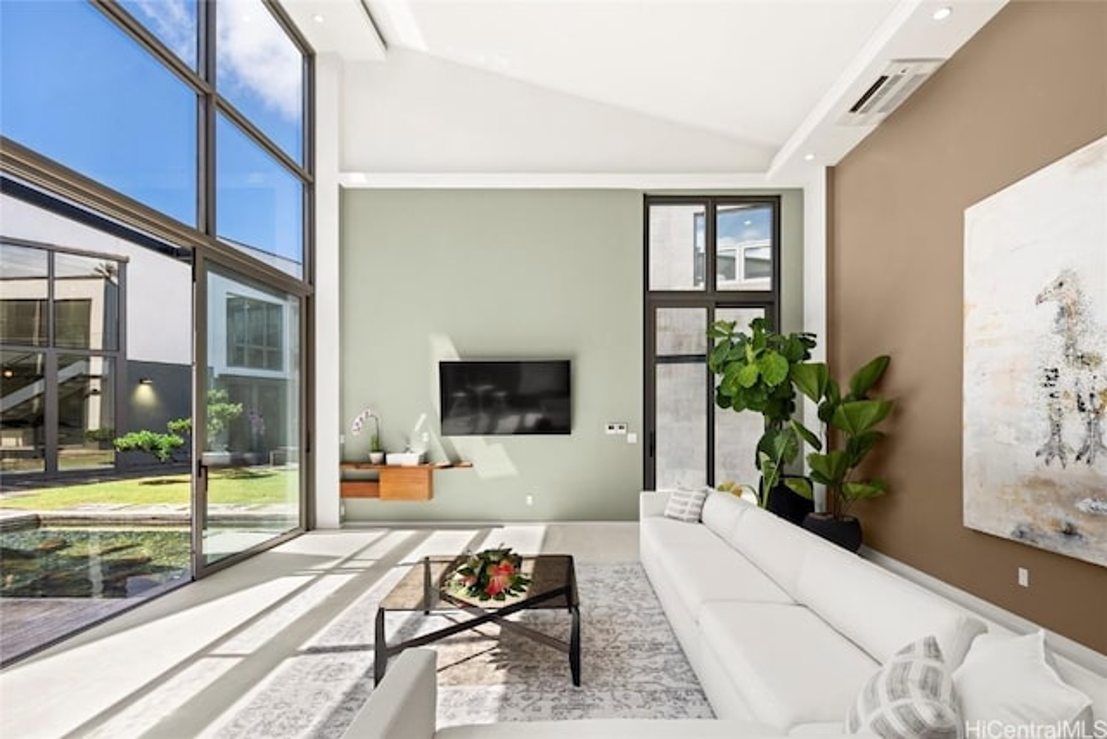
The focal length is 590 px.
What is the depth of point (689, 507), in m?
4.387
